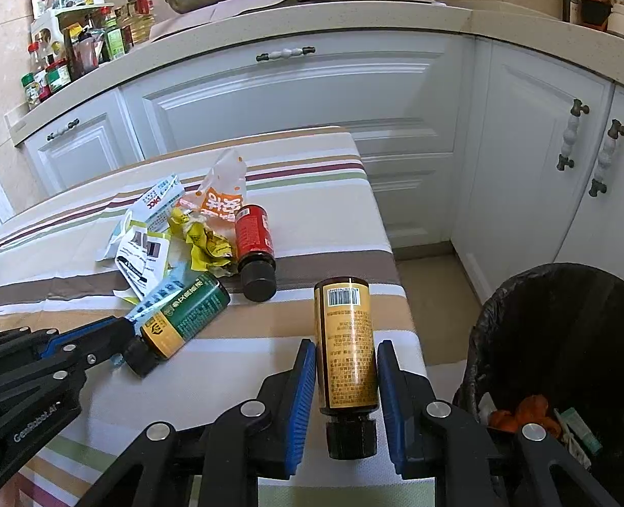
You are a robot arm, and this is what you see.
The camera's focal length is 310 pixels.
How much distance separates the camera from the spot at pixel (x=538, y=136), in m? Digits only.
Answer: 0.413
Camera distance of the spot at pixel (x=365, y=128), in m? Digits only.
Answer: 0.685
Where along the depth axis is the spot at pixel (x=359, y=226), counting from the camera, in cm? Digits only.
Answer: 21.6
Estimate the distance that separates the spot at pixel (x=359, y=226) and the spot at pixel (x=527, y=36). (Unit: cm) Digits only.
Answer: 47.9
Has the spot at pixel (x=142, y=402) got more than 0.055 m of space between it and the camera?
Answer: Yes.
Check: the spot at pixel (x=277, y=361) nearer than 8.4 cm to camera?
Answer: No.
